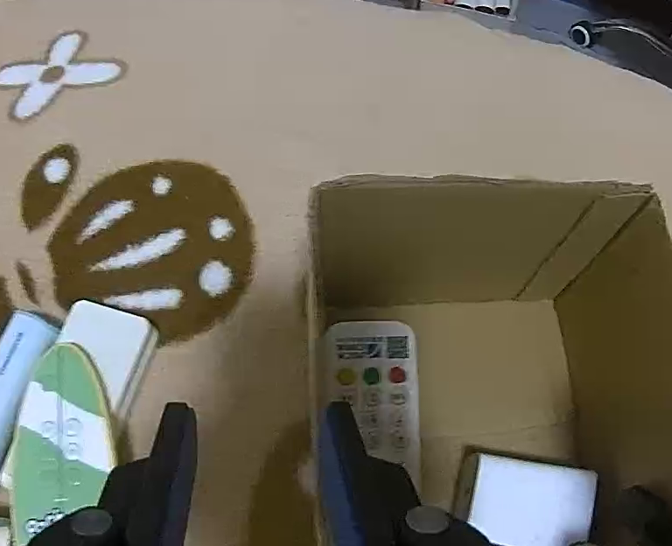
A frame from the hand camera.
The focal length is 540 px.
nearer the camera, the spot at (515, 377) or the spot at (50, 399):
The spot at (50, 399).
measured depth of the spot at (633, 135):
0.360 meters.
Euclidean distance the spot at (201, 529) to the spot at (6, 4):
0.496 meters.
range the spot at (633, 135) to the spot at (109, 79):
0.390 meters.
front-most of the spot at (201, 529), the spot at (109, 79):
The spot at (201, 529).
